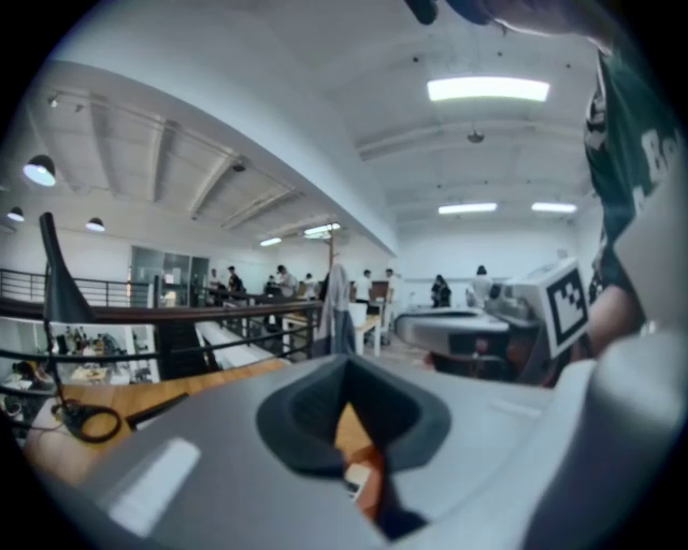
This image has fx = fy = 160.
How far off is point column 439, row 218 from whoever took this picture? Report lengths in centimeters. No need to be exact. Its depth is about 401 cm.
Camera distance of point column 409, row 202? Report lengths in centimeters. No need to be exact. The depth is 361 cm.
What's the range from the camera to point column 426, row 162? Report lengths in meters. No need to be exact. Approximately 2.50 m.
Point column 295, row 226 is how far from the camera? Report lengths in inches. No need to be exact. Roughly 201 in from the viewpoint.
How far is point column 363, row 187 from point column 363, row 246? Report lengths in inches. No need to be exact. The distance is about 111 in.
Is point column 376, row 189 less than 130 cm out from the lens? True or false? false
